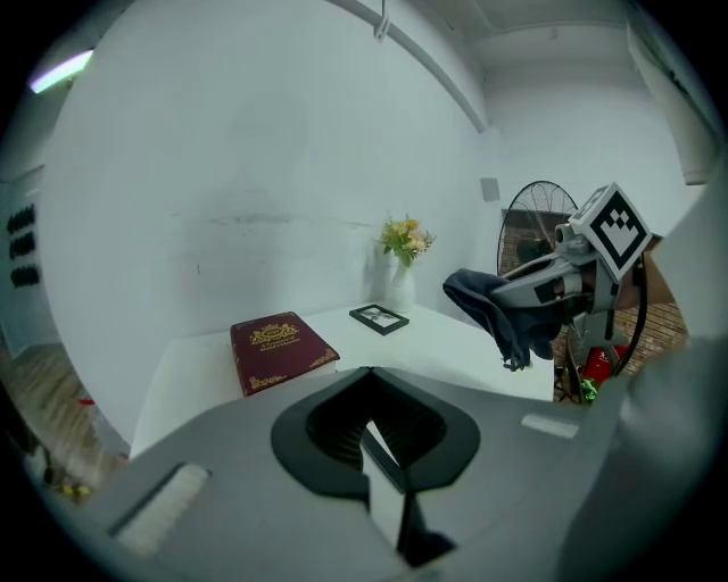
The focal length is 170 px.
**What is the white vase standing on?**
The white vase is standing on the white table.

**Could you estimate how far the spot at pixel 336,166 is from the camera? [cm] Roughly is fine. Don't use digits.**
forty-five centimetres

**what's the real distance the cloth at pixel 499,314 to the spot at pixel 462,216
[cm] Roughly is fine. Don't use digits.**
one hundred fourteen centimetres

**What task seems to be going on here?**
Someone seems to be using a hand-held gripper to wipe or tidy a white table with a dark cloth.

**Quick one: depth of the cloth at pixel 499,314? [cm] Roughly is fine. Don't use digits.**
sixteen centimetres

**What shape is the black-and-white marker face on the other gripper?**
Square

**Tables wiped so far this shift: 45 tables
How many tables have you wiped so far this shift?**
45 tables

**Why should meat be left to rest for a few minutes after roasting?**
Resting lets the juices settle back through the meat, so less runs out when it is carved.

